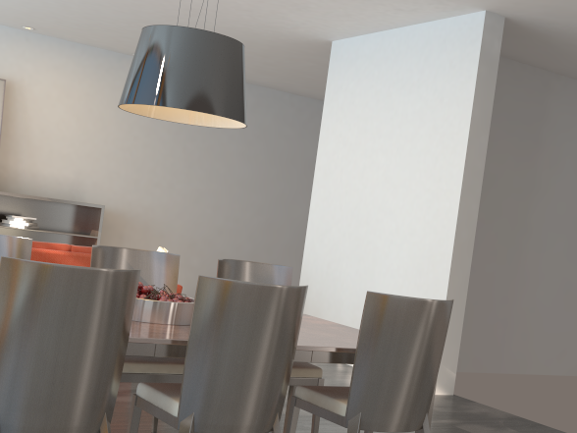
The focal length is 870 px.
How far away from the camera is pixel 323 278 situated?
857cm

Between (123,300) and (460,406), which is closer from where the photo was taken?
(123,300)

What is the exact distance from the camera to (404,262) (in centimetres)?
752

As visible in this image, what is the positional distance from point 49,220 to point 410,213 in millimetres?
5274

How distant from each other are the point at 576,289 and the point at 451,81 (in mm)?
3307

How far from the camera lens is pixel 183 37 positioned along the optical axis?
11.9ft

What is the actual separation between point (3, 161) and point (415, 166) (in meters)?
5.60

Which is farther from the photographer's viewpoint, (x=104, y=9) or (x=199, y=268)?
(x=199, y=268)

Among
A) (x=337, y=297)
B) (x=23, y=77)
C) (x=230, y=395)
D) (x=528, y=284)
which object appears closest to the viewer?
(x=230, y=395)

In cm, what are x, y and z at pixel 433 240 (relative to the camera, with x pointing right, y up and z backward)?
(121, -20, -724)

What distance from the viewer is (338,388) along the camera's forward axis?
13.1ft

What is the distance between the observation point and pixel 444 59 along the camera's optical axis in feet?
24.3

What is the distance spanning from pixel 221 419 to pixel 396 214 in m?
4.71

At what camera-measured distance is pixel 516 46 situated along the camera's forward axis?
8.08m

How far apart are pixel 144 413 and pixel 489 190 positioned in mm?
4732

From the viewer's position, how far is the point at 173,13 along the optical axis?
8.75 meters

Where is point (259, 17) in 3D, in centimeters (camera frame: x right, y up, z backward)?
(-27, 190, -839)

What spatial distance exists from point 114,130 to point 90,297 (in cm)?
888

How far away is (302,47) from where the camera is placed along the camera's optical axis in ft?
31.1

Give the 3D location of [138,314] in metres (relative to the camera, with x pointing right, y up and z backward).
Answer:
(-0.62, -0.41, -3.62)

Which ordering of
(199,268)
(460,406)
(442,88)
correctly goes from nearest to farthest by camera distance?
(460,406) < (442,88) < (199,268)

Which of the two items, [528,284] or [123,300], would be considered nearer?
[123,300]

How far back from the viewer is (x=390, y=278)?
7670 mm
